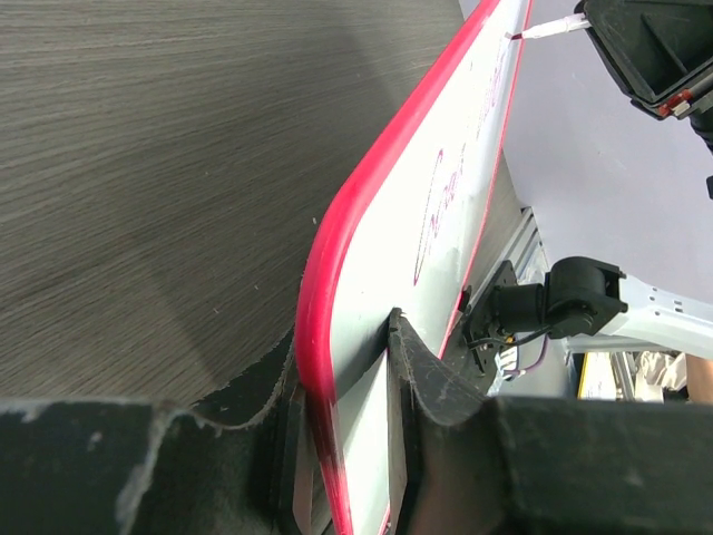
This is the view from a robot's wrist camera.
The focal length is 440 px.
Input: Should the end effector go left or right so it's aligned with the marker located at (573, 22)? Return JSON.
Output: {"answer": "right"}
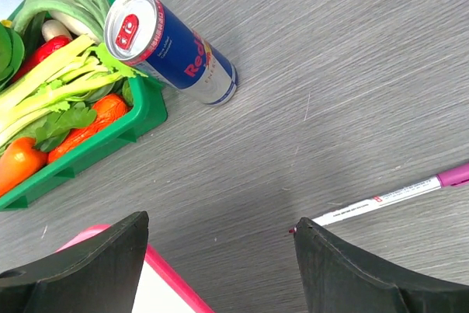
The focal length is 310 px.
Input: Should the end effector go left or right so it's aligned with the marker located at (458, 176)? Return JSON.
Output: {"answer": "right"}
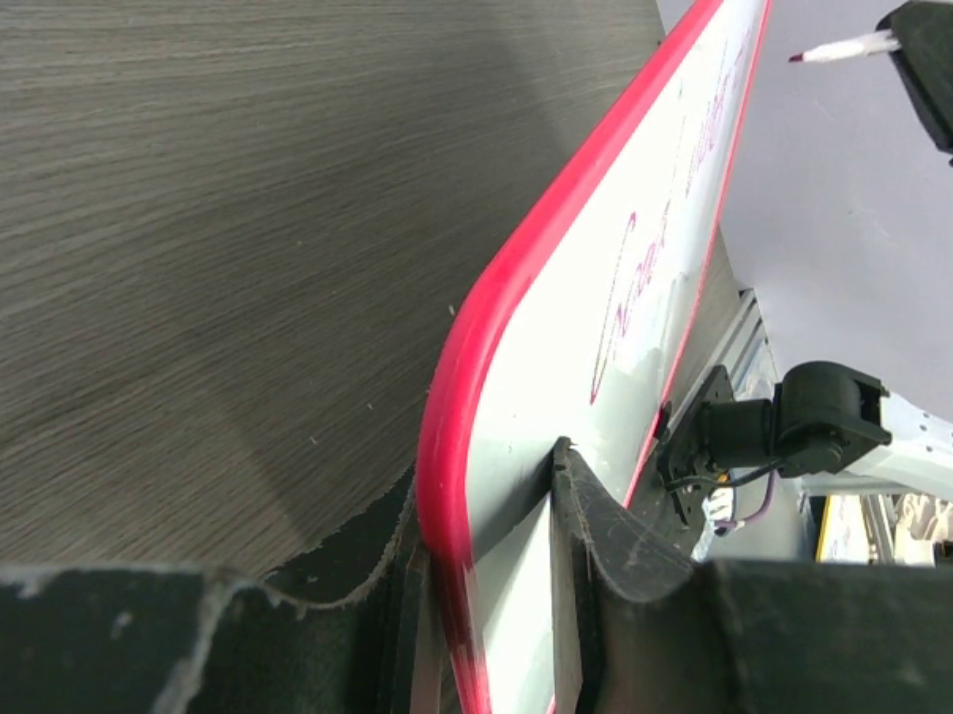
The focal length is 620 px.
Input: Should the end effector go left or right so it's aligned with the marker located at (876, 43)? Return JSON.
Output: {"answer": "right"}
